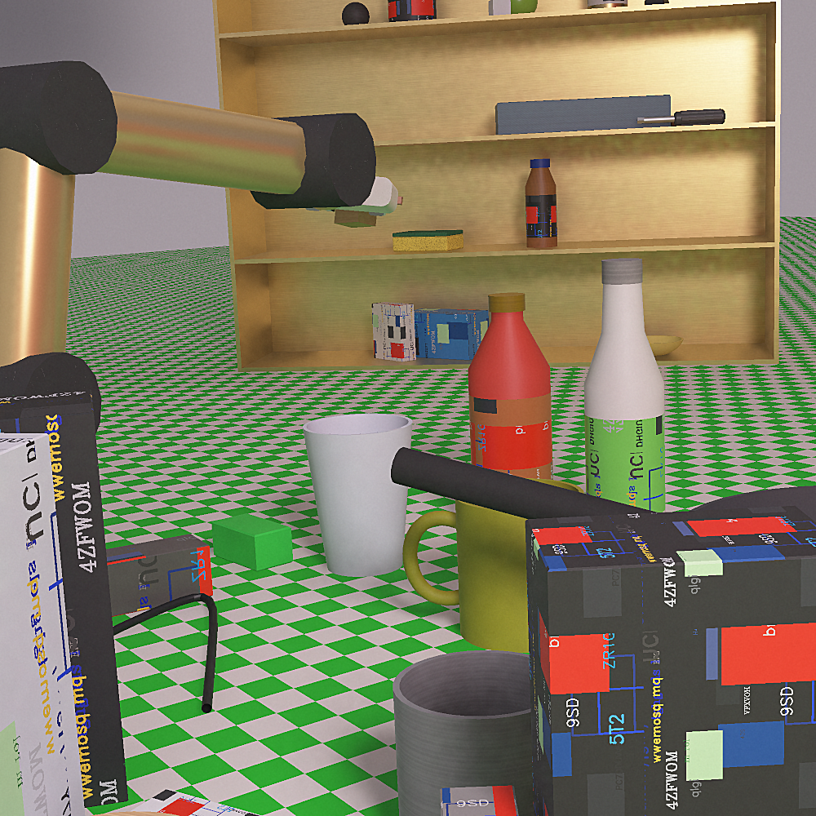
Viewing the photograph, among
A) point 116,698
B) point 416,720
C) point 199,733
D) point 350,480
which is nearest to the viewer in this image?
point 416,720

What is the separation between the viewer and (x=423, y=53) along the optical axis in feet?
6.872

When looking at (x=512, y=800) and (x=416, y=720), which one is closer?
(x=512, y=800)

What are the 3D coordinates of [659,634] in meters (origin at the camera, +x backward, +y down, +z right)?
(-0.423, 0.073, 0.081)

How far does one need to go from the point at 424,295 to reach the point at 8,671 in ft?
5.452

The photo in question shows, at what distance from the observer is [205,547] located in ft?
3.174

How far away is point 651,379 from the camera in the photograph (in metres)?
0.975

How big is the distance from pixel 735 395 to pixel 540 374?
697 millimetres

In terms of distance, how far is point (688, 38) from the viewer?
201.6 cm

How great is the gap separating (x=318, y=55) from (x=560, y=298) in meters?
0.553

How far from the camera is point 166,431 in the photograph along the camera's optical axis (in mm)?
1616

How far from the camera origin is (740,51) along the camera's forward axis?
200.6 centimetres

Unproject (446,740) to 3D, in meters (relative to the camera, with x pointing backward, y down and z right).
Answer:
(-0.557, 0.141, 0.016)

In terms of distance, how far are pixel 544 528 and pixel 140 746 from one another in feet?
1.163

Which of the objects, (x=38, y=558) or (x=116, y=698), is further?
(x=116, y=698)

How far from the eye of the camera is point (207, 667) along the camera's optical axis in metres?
0.819

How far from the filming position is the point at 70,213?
3.373 ft
